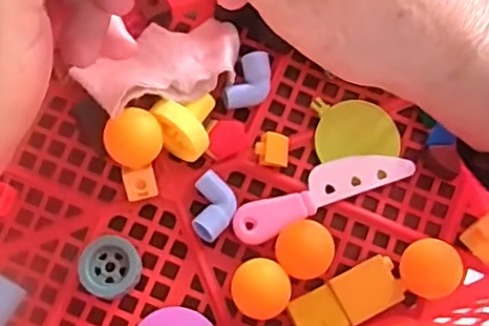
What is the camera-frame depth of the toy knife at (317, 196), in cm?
41.9
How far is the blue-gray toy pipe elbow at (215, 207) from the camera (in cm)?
41.2
